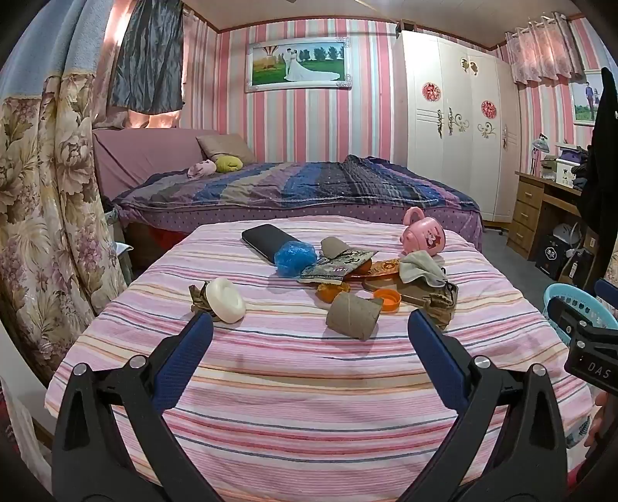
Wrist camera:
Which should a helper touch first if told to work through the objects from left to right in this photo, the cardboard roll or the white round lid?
the white round lid
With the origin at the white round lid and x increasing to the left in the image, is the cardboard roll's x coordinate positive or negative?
negative
